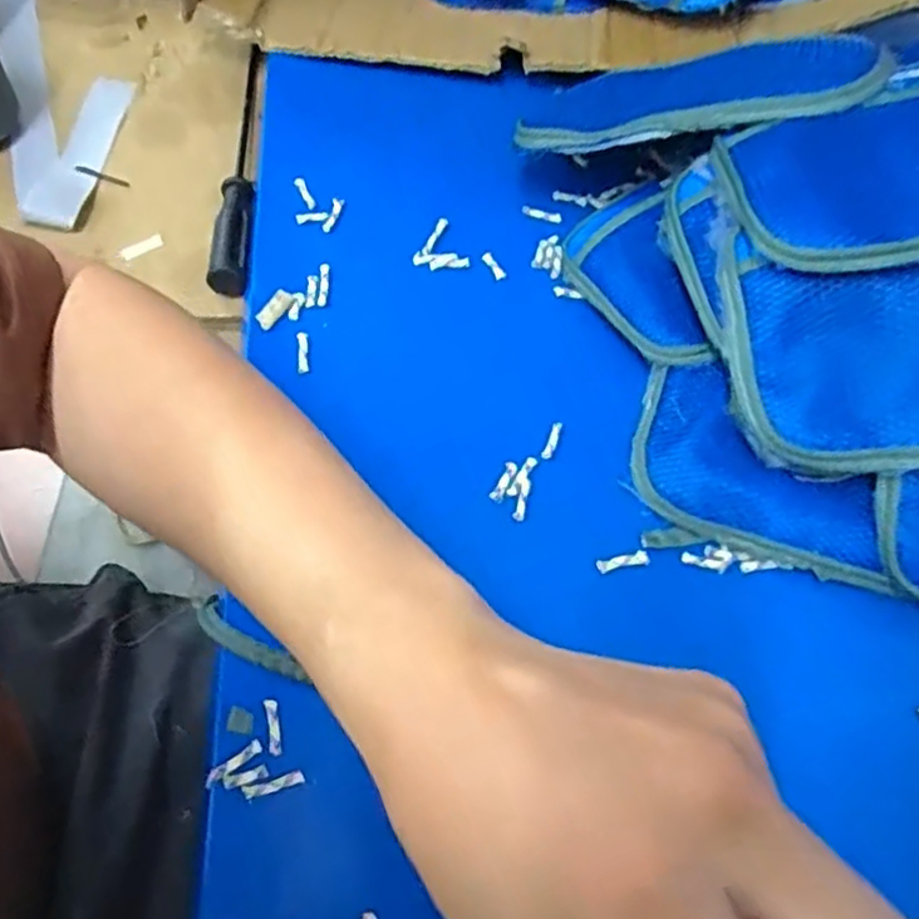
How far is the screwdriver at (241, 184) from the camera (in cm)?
54.3
